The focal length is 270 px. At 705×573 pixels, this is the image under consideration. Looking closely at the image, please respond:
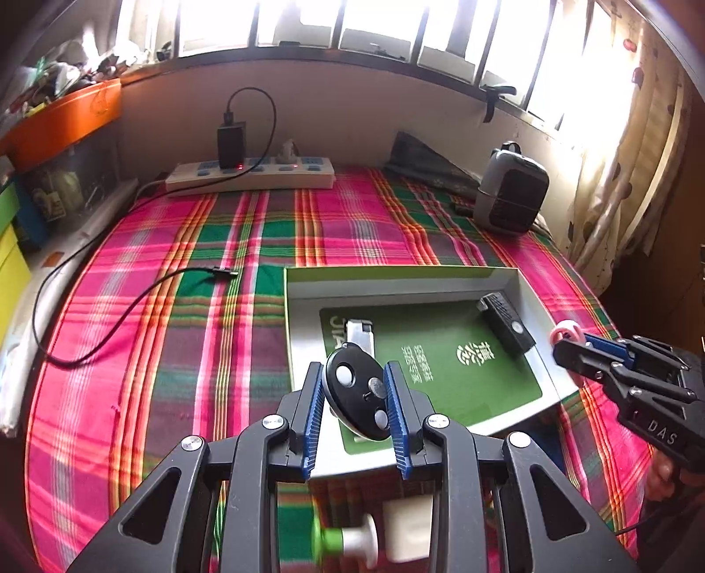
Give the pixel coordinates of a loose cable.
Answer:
(115,326)

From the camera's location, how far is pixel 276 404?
0.16 metres

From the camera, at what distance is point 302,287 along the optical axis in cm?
21.5

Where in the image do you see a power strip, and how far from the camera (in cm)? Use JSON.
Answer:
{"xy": [251, 174], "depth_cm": 33.6}

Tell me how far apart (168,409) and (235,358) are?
0.07 metres

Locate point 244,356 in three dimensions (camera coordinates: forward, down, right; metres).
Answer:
(0.183, 0.041, -0.077)

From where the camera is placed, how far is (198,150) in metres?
0.37

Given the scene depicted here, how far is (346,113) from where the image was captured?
388 mm

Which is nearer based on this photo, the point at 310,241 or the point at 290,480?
the point at 290,480

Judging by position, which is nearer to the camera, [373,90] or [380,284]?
[380,284]

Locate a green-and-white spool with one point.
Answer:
[348,540]

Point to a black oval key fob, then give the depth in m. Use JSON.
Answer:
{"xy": [357, 397], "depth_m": 0.106}

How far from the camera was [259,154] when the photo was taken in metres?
0.41

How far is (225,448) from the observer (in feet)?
0.22

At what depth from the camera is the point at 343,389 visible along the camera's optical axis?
0.345 feet

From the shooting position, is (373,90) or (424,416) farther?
(373,90)

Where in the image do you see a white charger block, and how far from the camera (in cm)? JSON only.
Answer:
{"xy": [408, 529], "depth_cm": 10.6}

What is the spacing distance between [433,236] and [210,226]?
274mm

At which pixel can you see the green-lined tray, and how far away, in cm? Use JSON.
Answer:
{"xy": [304, 309], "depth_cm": 21.8}

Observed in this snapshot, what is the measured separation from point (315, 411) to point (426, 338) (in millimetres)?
151

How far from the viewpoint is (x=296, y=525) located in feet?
0.37

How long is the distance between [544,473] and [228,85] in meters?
0.54

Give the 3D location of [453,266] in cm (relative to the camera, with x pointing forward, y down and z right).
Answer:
(23.6, -3.0, 9.3)
